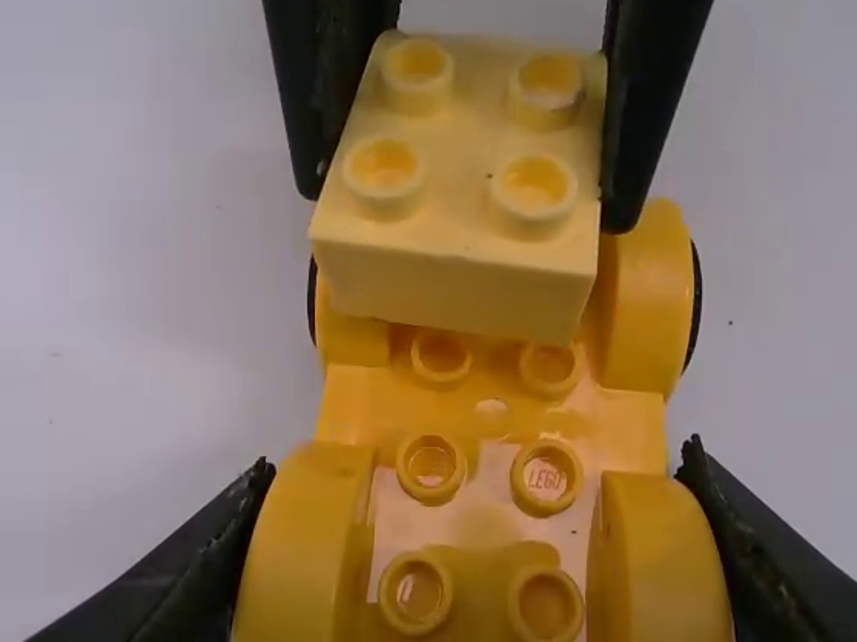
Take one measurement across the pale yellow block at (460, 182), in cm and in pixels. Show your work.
Physical size ≈ 3.9 cm
Edge pixels: (442, 328), (479, 40)
Size in the image = √((479 - 442)² + (328 - 40)²) = 290 px
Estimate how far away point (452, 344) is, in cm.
9.2
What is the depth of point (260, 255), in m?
0.126
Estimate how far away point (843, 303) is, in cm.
12.0
